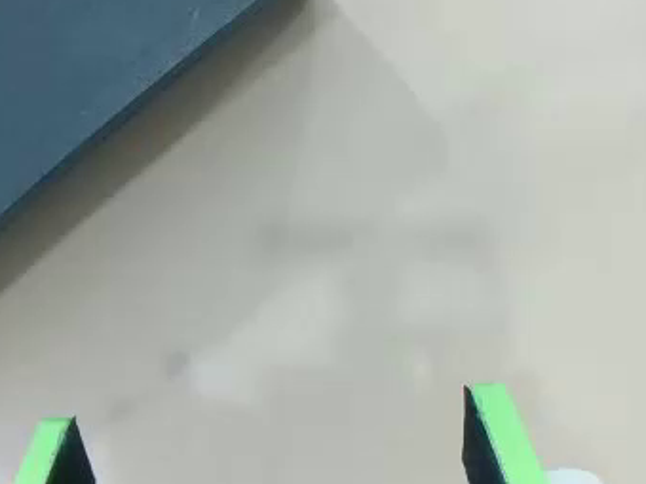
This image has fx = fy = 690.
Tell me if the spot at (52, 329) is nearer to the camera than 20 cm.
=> No.
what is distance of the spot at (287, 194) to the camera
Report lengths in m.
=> Around 0.250 m.
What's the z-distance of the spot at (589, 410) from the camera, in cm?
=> Around 23.5 cm.
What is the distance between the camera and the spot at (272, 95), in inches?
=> Around 10.0 in.
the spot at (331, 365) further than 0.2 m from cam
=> Yes.
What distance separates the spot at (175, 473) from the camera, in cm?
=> Around 24.5 cm.
